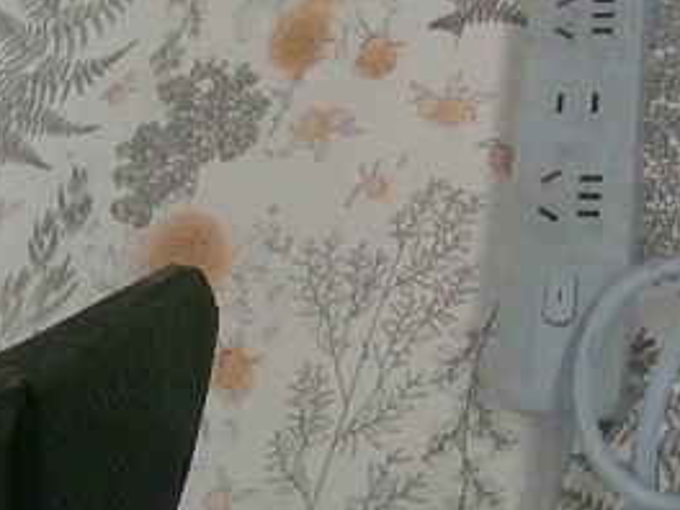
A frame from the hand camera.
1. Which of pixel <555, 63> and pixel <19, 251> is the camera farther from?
pixel <19, 251>
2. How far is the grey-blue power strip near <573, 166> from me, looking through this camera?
345 mm
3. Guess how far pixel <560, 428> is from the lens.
330 mm
